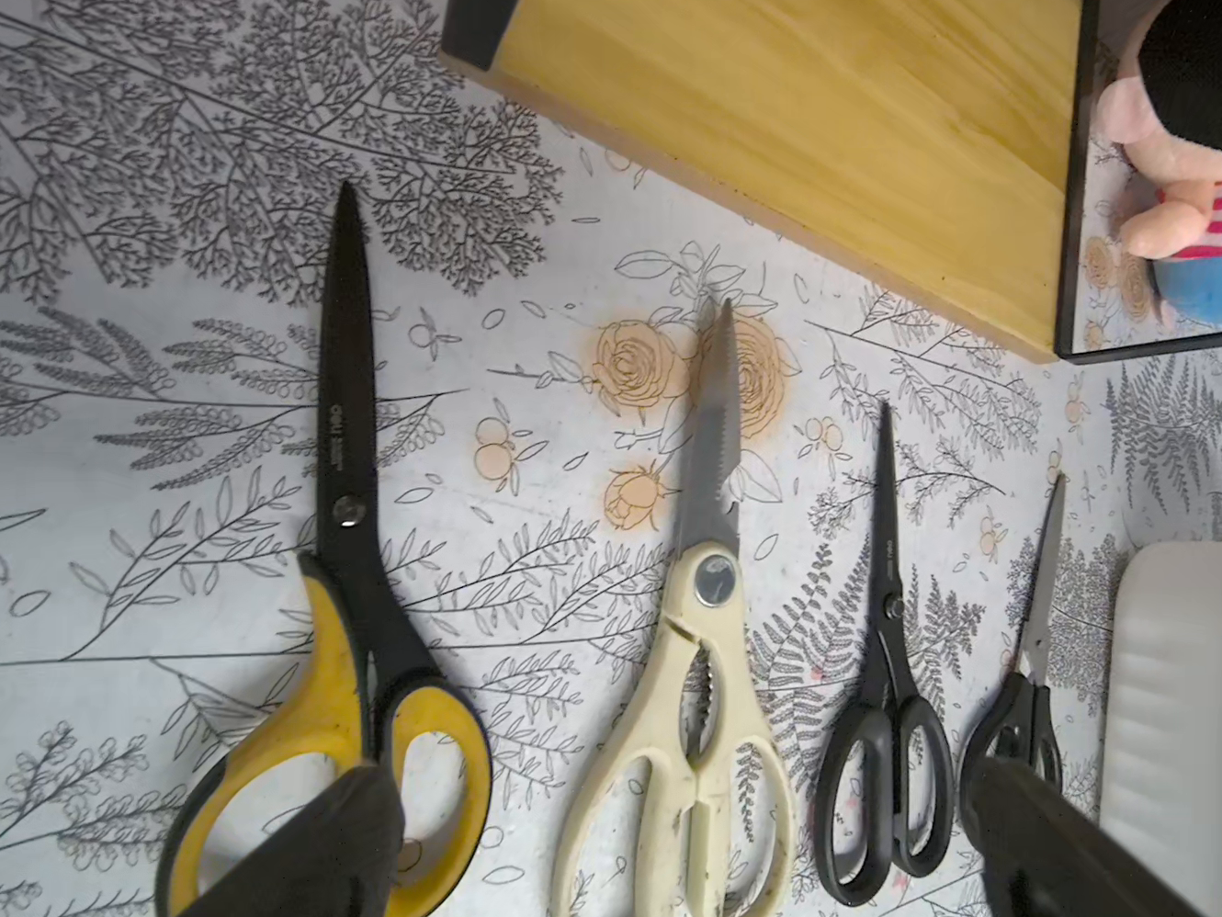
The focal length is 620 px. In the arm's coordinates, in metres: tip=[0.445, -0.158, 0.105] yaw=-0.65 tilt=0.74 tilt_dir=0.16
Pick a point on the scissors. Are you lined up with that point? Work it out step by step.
Scissors: at (378, 696)
Where the gripper would land if lowered vertically: (499, 647)
Error right in the image ≈ -0.031 m
Error up in the image ≈ -0.005 m
Image right, in the arm's axes = (cos(yaw), sin(yaw)) = (cos(-0.65), sin(-0.65)) = (0.796, -0.605)
Image up, in the arm's axes = (-sin(yaw), cos(yaw)) = (0.605, 0.796)
Move = error right * image right + error up * image up = -0.031 * (0.796, -0.605) + (-0.005) * (0.605, 0.796) = (-0.028, 0.015) m
Target = tip + move = (0.445, -0.158) + (-0.028, 0.015) = (0.417, -0.143) m
Length of the move = sqrt((-0.028)^2 + 0.015^2) = 0.032 m
Lined up (within 0.02 m)? 0.032 >= 0.02, so no
